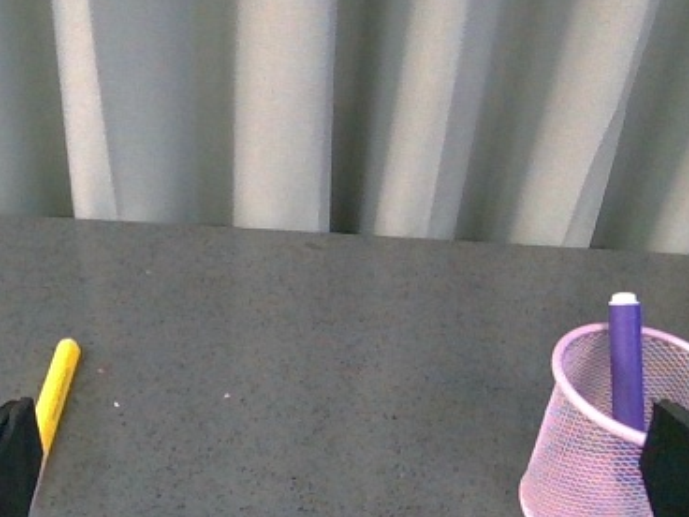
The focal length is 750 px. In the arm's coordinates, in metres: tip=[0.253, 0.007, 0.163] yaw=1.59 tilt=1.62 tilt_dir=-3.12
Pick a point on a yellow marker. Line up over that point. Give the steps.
Yellow marker: pixel (53, 396)
Spot straight below the gripper: below the image
Offset right in the image: about -0.132 m
Offset up in the image: about 0.286 m
Image right, in the arm's axes = (cos(yaw), sin(yaw)) = (cos(1.59), sin(1.59)) = (-0.019, 1.000)
Image up, in the arm's axes = (-sin(yaw), cos(yaw)) = (-1.000, -0.019)
Move = offset right * image right + offset up * image up = -0.132 * (-0.019, 1.000) + 0.286 * (-1.000, -0.019) = (-0.283, -0.137) m
Target = tip + move = (0.253, 0.007) + (-0.283, -0.137) = (-0.030, -0.130) m
Distance to move = sqrt((-0.283)^2 + (-0.137)^2) = 0.314 m
Lined up to begin with (within 0.02 m)? 0.314 >= 0.02, so no
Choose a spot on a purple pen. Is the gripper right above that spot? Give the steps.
Purple pen: pixel (628, 360)
Spot straight below the gripper: below the image
Offset right in the image: about 0.172 m
Offset up in the image: about 0.225 m
Image right, in the arm's axes = (cos(yaw), sin(yaw)) = (cos(1.59), sin(1.59)) = (-0.019, 1.000)
Image up, in the arm's axes = (-sin(yaw), cos(yaw)) = (-1.000, -0.019)
Move = offset right * image right + offset up * image up = 0.172 * (-0.019, 1.000) + 0.225 * (-1.000, -0.019) = (-0.228, 0.168) m
Target = tip + move = (0.253, 0.007) + (-0.228, 0.168) = (0.025, 0.175) m
Distance to move = sqrt((-0.228)^2 + 0.168^2) = 0.283 m
Lined up (within 0.02 m)? 0.283 >= 0.02, so no
